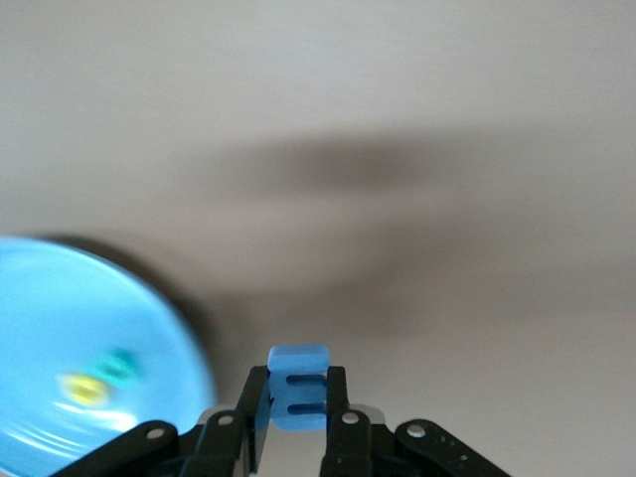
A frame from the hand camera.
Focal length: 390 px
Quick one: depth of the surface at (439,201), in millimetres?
Close to 217 mm.
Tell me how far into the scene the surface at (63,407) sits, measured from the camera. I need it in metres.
The depth is 0.278 m.
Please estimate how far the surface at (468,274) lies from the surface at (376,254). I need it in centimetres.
They're about 5.7 cm apart.
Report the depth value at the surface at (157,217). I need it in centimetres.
The depth is 23.0 cm.
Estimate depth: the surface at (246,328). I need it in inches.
10.0 in or so.
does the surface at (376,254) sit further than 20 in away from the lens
no
